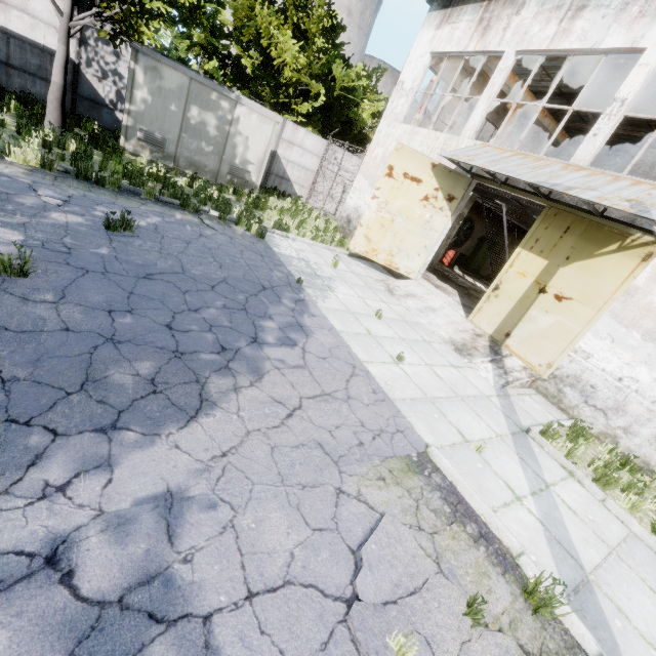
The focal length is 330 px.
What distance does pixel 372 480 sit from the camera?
385cm

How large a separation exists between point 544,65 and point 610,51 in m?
7.55

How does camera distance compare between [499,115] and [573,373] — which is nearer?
[573,373]

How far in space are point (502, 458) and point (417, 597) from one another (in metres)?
3.25

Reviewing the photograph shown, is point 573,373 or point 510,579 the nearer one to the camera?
point 510,579

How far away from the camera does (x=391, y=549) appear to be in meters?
3.15

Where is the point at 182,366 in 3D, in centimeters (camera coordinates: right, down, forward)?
(-183, 48, 413)

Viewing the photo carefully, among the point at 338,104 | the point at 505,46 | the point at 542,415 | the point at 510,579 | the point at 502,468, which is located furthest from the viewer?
the point at 338,104

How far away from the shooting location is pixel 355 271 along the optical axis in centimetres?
1174

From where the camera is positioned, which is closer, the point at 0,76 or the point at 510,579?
the point at 510,579

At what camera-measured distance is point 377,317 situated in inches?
336

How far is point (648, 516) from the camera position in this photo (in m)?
5.79

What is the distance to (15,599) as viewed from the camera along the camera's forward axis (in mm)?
1938

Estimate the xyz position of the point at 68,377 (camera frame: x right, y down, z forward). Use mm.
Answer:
(-2633, 504, 3324)

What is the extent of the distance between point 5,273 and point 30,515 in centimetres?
339

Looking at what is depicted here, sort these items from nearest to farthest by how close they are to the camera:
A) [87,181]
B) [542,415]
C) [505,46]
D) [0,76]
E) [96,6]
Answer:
[542,415] < [87,181] < [96,6] < [505,46] < [0,76]

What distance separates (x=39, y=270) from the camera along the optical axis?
4555 mm

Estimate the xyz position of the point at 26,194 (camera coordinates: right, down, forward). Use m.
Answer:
(-5.78, -2.56, 6.28)

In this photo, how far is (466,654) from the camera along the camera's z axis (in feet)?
8.84

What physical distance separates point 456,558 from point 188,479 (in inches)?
112

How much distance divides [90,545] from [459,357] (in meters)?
8.23

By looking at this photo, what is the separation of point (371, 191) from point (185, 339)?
1307 centimetres

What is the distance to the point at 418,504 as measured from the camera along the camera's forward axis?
383 cm
